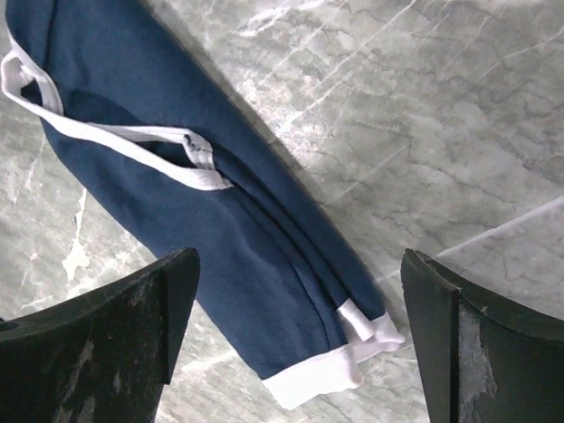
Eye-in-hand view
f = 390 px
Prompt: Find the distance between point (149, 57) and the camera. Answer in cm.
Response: 16.3

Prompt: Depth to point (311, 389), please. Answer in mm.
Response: 177

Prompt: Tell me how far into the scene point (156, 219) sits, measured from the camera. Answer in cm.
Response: 18.9

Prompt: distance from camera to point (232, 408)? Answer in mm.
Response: 245

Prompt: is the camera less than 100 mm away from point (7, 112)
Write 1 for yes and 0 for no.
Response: 0

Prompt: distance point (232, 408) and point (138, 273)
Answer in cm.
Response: 15.9

